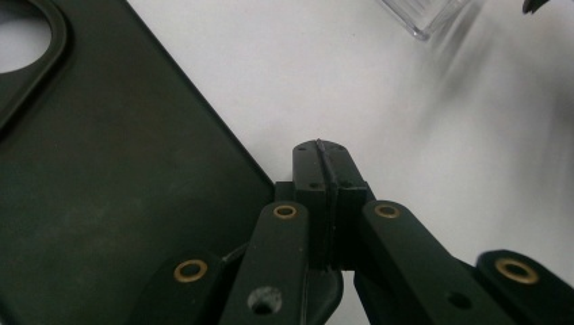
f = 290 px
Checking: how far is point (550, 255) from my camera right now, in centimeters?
I'd estimate 16 centimeters.

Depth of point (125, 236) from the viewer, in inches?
Roughly 3 inches from the viewpoint.

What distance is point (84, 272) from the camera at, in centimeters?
Point (84, 272) sits about 8 centimeters away.

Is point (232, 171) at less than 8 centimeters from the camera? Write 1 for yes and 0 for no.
0

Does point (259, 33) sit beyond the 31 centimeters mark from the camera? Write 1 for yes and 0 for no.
0

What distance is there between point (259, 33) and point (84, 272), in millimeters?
Approximately 115 millimeters.

